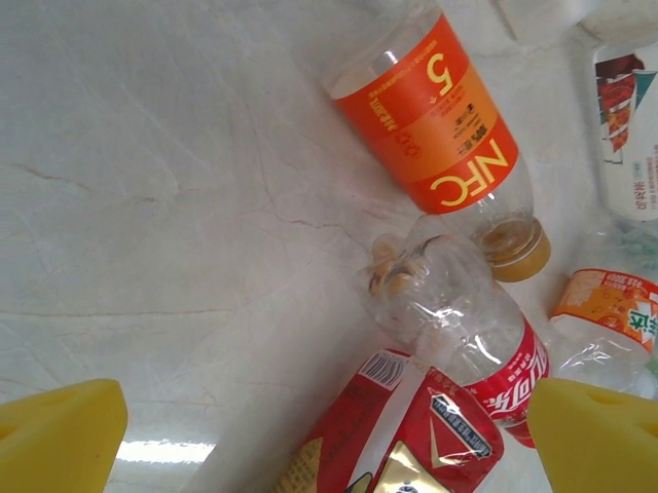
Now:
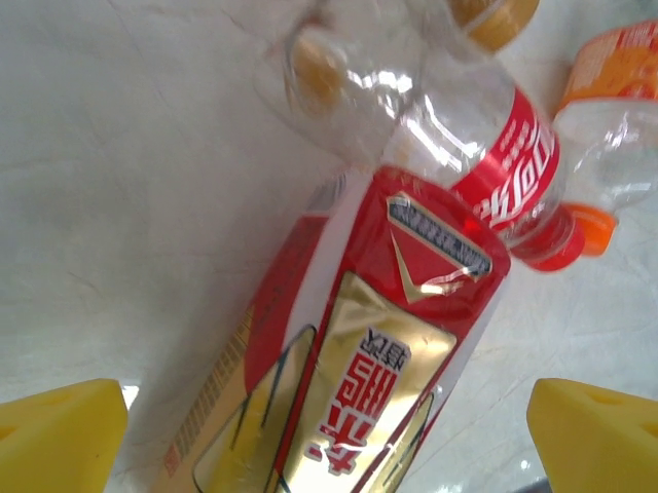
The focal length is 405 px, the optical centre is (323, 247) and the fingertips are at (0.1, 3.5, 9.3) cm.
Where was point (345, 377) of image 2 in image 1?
out of view
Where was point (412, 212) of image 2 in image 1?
[446, 407]
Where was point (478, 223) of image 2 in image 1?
[487, 421]
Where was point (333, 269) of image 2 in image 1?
[390, 436]
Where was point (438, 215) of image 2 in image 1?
[462, 412]
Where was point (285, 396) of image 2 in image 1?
out of view
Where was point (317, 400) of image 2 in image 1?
out of view
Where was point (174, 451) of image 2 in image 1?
out of view
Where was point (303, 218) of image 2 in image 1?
[363, 378]
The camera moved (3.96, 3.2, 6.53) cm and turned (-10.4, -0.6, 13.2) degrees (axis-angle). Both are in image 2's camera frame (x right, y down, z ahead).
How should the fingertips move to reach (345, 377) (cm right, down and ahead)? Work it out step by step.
In image 1: out of view, so can't triangulate
Depth ≈ 10.6 cm
Right of the camera = (x - centre x) * depth / focal length = (345 - 323) * 10.6 / 405 = 0.6 cm
Down from the camera = (y - centre y) * depth / focal length = (377 - 247) * 10.6 / 405 = 3.4 cm
From the fingertips = (right, down, depth) - fingertips = (0.6, 3.4, 10.6) - (0.1, 3.5, 9.3) = (0.5, -0.1, 1.3) cm
If I closed now, would that point be between the fingertips? maybe
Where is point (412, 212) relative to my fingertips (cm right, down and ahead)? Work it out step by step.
In image 1: (446, 407)
Lens distortion: small
Corrected for the turn = (446, 407) rotated by (10.4, 0.6, -13.2) degrees = (469, 297)
Disparity in y = 297 - 212 = 85 px
Pixels from centre = 297 - 247 = 50 px
Depth = (focal length * move down - pixels from centre * move ahead) / disparity = (405 * 3.2 - 50 * 6.53) / 85 = (1296 - 326.5) / 85 = 969.5 / 85 = 11.4 cm
Right of the camera = (x - centre x) * depth / focal length = (412 - 323) * 11.4 / 405 = 2.5 cm
Down from the camera = (y - centre y) * depth / focal length = (212 - 247) * 11.4 / 405 = -1.0 cm
From the fingertips = (right, down, depth) - fingertips = (2.5, -1.0, 11.4) - (0.1, 3.5, 9.3) = (2.4, -4.5, 2.1) cm
If I closed now, would that point be between the fingertips? no
